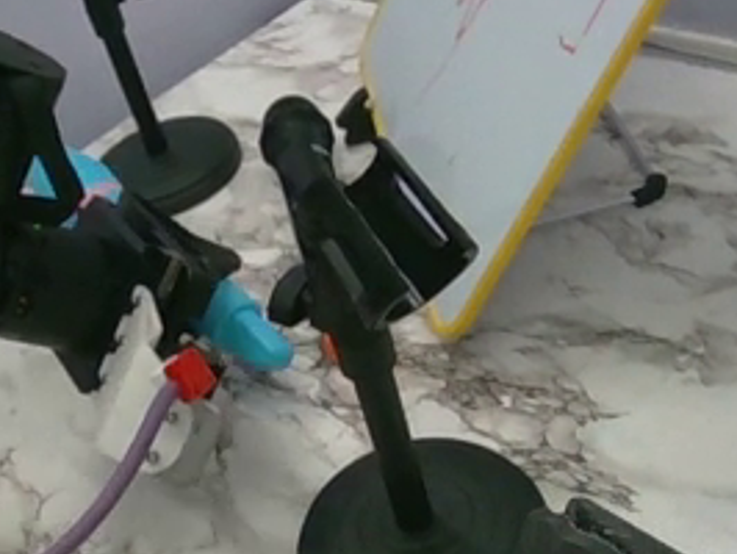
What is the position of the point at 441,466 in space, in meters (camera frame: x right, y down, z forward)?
(0.033, 0.087, 0.493)

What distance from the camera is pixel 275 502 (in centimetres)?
52.2

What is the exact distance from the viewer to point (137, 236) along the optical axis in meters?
0.49

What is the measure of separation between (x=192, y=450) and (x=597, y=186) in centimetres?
28.6

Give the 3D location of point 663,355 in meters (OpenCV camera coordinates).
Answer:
(0.143, 0.040, 0.544)

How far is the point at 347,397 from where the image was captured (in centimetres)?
57.1

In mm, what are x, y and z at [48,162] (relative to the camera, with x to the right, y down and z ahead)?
(-133, -47, 446)

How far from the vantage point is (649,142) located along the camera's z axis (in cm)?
68.9

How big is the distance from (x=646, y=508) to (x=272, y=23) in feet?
2.00

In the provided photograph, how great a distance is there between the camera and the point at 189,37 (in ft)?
3.17

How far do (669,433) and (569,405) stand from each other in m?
0.05

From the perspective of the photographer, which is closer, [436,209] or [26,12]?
[436,209]

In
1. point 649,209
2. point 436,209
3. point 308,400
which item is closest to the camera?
point 436,209

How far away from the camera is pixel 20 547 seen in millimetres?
534

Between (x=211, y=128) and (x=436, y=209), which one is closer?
(x=436, y=209)

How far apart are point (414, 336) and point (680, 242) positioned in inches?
5.99

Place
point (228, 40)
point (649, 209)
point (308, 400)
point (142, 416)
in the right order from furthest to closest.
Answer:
point (228, 40) > point (649, 209) > point (308, 400) > point (142, 416)

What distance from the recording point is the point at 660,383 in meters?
0.53

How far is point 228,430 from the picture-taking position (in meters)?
0.57

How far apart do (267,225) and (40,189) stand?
24.5 centimetres

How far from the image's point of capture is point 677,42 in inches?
30.25

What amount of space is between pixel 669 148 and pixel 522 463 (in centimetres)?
25.9
